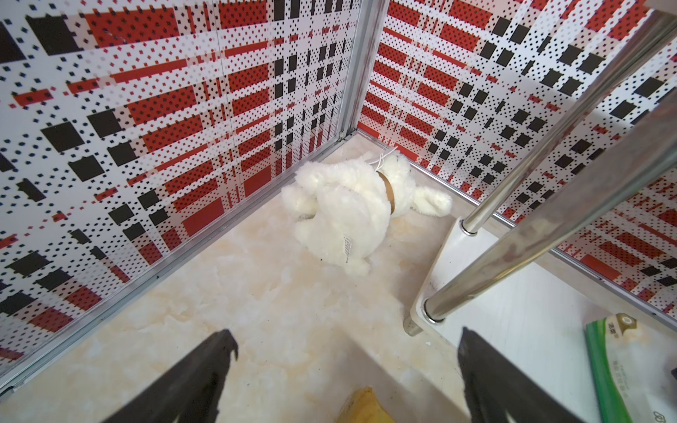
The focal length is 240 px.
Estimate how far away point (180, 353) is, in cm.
26.6
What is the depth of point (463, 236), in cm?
37.1
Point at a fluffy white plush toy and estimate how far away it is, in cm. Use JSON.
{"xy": [344, 200], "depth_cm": 29.6}
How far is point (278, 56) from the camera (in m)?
0.352
